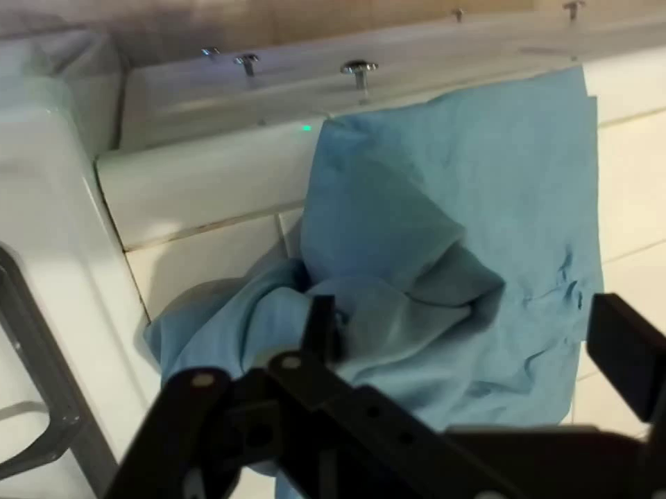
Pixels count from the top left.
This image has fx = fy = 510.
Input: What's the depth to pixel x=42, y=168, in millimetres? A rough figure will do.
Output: 251
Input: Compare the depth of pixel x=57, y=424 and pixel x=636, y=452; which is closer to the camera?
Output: pixel x=636, y=452
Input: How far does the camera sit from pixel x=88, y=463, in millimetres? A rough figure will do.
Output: 319
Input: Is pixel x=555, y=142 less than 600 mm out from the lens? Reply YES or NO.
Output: YES.
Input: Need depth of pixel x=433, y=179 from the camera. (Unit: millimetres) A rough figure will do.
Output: 283
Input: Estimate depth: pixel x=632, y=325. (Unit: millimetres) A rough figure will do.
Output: 130
